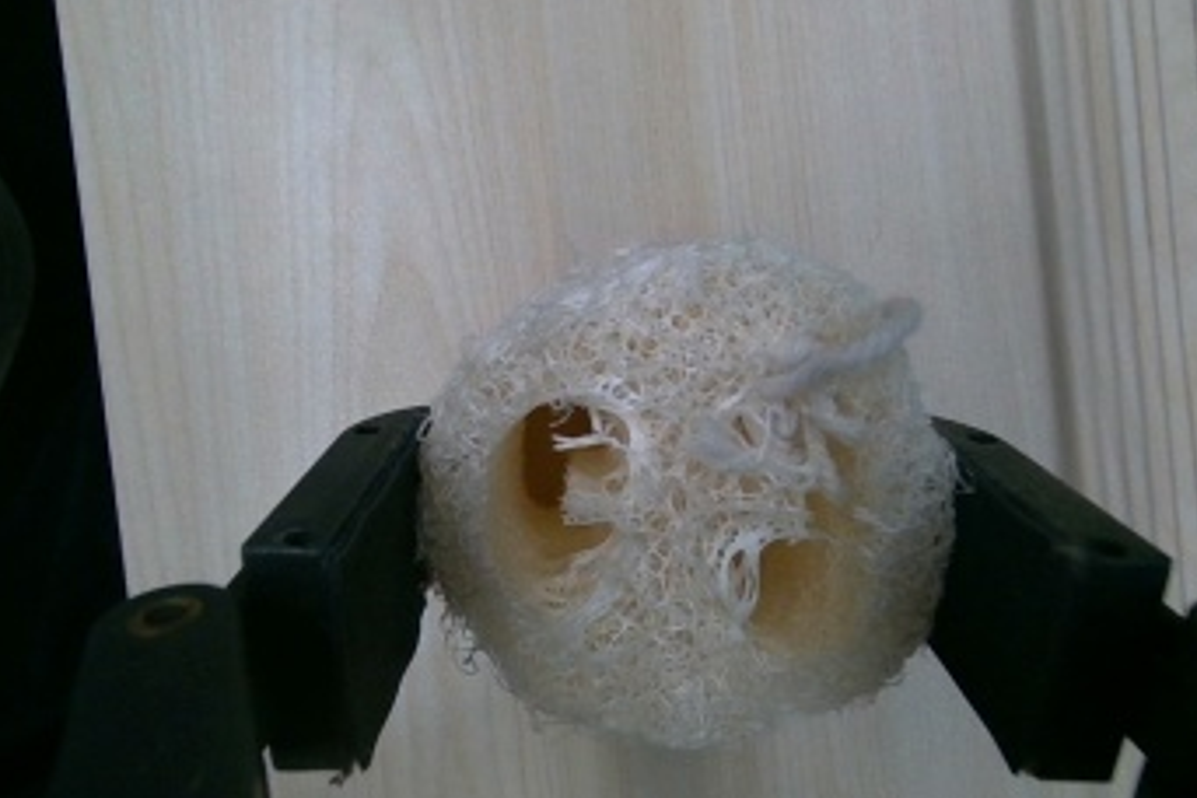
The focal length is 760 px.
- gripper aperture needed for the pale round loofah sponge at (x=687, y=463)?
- 54 millimeters
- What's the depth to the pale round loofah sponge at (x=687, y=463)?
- 70 millimeters
